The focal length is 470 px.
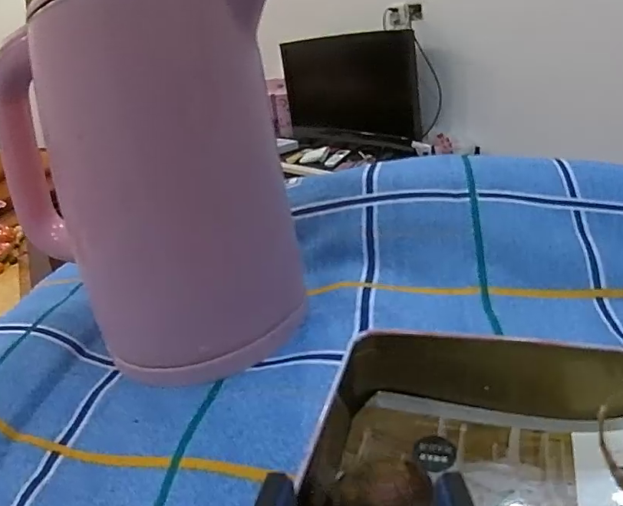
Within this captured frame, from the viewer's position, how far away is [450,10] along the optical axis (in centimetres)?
151.9

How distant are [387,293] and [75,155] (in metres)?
0.204

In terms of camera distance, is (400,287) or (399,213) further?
(399,213)

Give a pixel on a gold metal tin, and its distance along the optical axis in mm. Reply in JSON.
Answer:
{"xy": [519, 370], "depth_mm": 177}

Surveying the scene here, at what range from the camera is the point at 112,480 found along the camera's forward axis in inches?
7.39

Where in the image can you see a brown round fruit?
(377, 504)

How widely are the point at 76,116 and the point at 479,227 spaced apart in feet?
0.855

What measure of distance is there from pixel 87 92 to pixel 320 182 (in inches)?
8.60

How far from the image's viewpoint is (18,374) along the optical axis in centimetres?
24.7

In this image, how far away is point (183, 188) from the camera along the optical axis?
0.220m

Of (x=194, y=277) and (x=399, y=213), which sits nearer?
(x=194, y=277)

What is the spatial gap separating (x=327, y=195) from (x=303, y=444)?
8.59 inches

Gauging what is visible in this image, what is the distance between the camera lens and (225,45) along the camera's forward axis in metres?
0.209

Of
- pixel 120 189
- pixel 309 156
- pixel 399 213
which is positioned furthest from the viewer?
pixel 309 156

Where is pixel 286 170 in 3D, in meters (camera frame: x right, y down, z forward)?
(-0.107, -0.349, 1.957)

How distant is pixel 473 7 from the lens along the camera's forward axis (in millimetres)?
1442

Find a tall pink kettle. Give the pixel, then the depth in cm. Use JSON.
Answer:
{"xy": [163, 167], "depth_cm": 21.3}

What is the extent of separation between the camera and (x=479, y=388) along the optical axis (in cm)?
18.9

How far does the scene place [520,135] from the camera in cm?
149.2

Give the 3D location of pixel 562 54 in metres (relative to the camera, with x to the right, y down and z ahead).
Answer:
(0.755, -0.689, 1.257)
